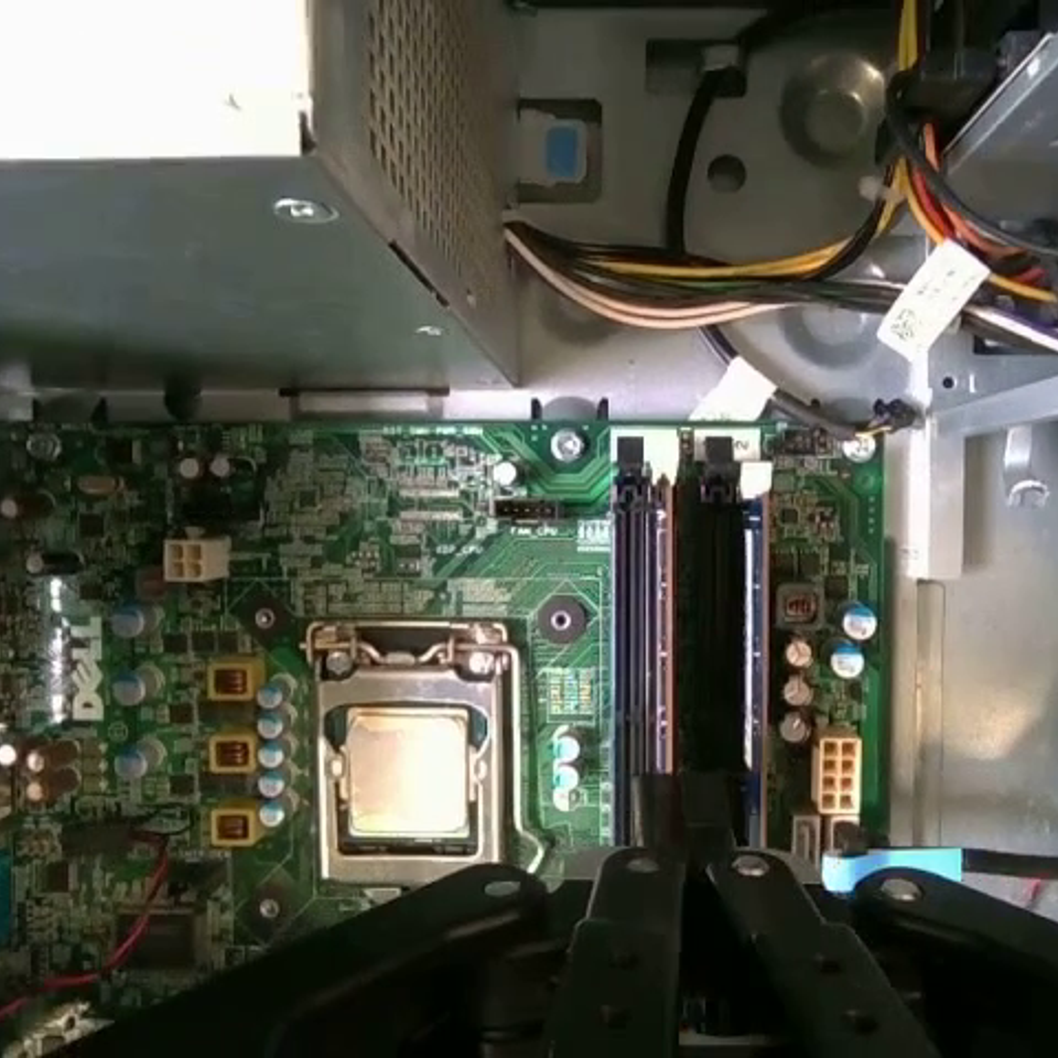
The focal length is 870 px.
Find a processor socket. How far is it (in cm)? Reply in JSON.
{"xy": [419, 695], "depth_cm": 21.5}
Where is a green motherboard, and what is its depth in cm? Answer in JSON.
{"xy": [292, 662], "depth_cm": 21.9}
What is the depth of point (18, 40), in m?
0.07
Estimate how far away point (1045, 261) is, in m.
0.20
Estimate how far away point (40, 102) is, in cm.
7.4
